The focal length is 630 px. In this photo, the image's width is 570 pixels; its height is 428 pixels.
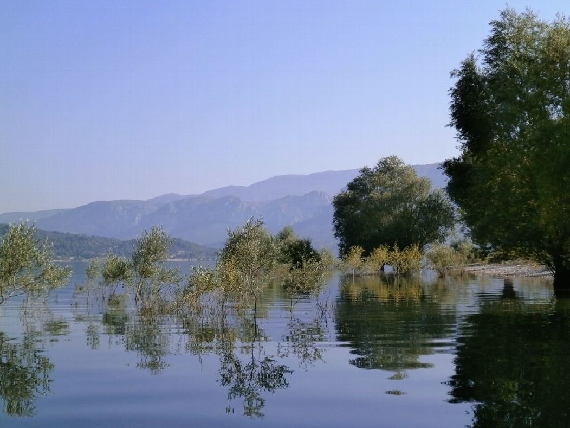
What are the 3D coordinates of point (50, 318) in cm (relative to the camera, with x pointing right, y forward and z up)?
(-1280, 3446, -568)

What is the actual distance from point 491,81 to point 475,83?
8.97ft

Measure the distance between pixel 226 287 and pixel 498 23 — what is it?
89.7 ft

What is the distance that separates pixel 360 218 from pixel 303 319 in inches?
1901

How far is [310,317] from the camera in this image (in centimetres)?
3234

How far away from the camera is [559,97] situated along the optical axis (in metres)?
37.1

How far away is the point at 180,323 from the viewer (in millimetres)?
31313

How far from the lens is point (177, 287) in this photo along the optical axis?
3728cm

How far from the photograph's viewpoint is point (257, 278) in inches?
1419

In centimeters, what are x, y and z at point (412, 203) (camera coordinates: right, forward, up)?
(1551, 7753, 132)

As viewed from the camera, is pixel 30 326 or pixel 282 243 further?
pixel 282 243

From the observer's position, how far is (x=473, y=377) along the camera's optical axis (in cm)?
1683

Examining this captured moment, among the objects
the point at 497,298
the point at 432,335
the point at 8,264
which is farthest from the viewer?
the point at 497,298

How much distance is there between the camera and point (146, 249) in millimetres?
41715

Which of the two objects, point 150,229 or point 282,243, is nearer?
point 150,229

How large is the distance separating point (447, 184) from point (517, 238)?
1101cm

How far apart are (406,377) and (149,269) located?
89.1 ft

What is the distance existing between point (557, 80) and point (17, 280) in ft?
104

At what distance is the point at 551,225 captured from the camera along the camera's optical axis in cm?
3519

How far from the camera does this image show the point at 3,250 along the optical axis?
30.0 meters

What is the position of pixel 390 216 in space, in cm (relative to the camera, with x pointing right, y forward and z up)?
(1280, 7711, -33)

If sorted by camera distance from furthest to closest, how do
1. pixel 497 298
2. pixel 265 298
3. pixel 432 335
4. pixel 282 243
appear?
pixel 282 243, pixel 265 298, pixel 497 298, pixel 432 335

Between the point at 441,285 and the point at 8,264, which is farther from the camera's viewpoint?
the point at 441,285
